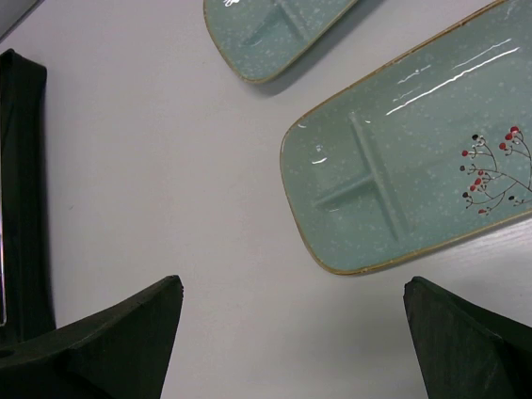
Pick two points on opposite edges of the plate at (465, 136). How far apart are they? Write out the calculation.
True size ~ 13.3 cm
Edges: (415, 49), (483, 230)
Size in the image = sqrt((483 - 415)**2 + (230 - 49)**2) = 193 px
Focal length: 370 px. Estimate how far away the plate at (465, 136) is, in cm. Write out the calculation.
Distance = focal length * true size / size in the image = 370 * 13.3 / 193 = 25.5 cm
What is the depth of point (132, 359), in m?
0.103
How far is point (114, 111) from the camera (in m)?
0.453
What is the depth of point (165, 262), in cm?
40.0
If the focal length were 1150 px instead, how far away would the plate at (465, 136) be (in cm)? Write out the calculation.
Distance = focal length * true size / size in the image = 1150 * 13.3 / 193 = 79.2 cm
